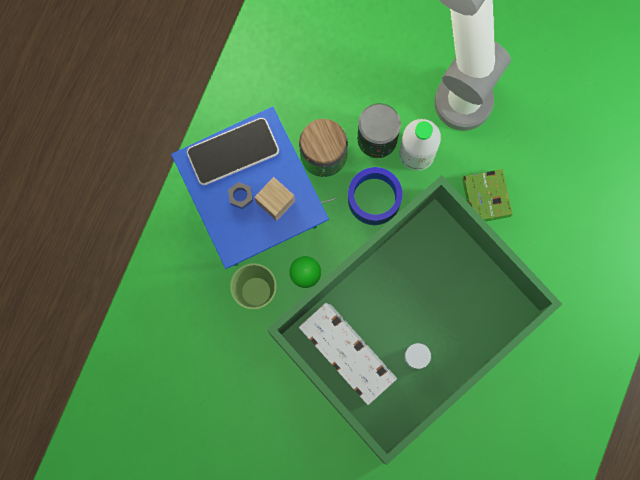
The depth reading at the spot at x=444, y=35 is 6.9 ft.
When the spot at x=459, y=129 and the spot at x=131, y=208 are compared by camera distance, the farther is the spot at x=131, y=208.
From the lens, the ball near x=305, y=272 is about 6.5 ft away.
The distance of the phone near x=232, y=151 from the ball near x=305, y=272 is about 0.8 ft.
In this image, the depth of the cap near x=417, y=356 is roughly 6.5 ft.
